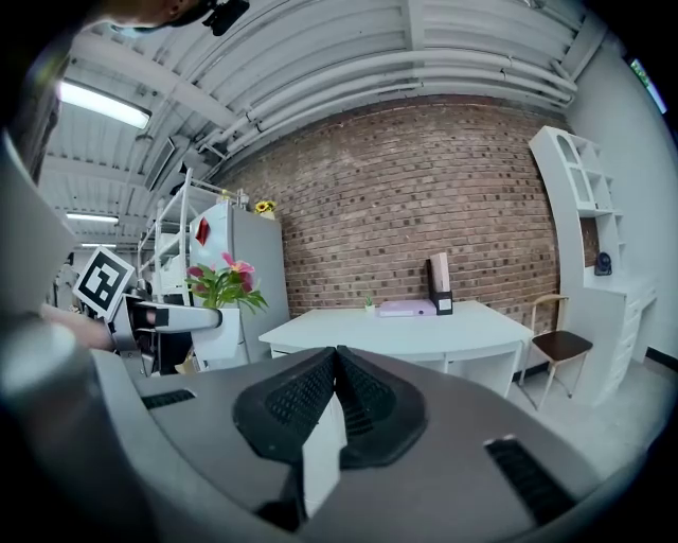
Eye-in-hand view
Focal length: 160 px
I want to know how far the table at 424,332 is from the camera.
around 60.5 cm

Determine whether the spot at 469,197 is positioned farther from the camera than the spot at 298,133. Reply YES or NO.
NO

Along the viewing direction, how far away is the spot at 403,368?
around 7.6 cm

What's the distance from my viewpoint to the spot at 315,358?
around 8.9 cm

Tell me if the spot at 224,333 is beyond 8.5 cm from the camera. Reply YES or NO.
YES

